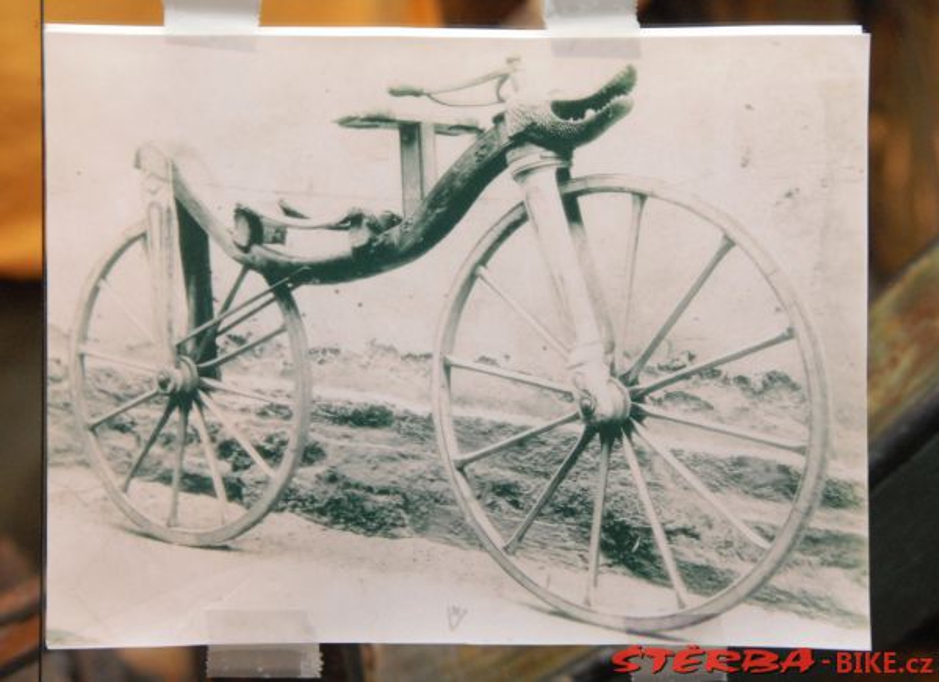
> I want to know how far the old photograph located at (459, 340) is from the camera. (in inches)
It's 11.6 in away.
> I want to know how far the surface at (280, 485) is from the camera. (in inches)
It's 11.7 in away.
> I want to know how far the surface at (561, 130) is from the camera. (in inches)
It's 11.6 in away.
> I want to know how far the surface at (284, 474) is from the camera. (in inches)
It's 11.7 in away.
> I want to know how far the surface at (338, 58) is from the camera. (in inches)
It's 11.6 in away.
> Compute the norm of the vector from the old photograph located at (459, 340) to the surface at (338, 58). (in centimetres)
approx 6.7 cm
